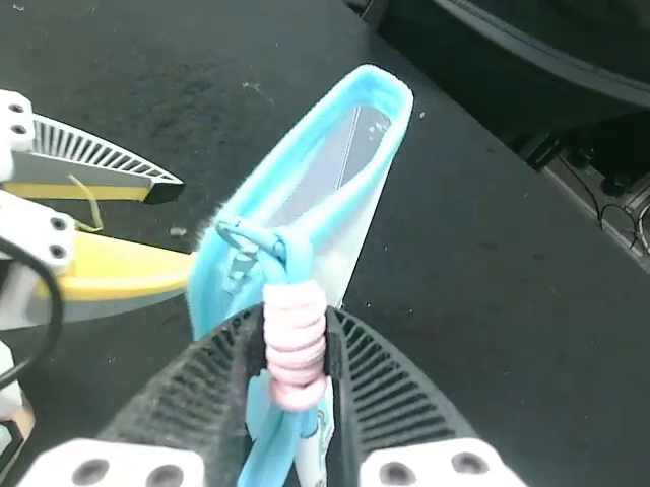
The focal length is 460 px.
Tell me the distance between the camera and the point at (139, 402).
9.0cm
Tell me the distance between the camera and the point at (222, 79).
45.0cm
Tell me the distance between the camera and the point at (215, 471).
8.2cm
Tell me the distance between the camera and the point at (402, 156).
44.8cm
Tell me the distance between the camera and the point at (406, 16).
52.0cm
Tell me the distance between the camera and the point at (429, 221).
41.8cm
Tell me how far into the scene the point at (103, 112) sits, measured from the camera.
40.2cm
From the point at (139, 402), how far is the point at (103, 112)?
37.5cm
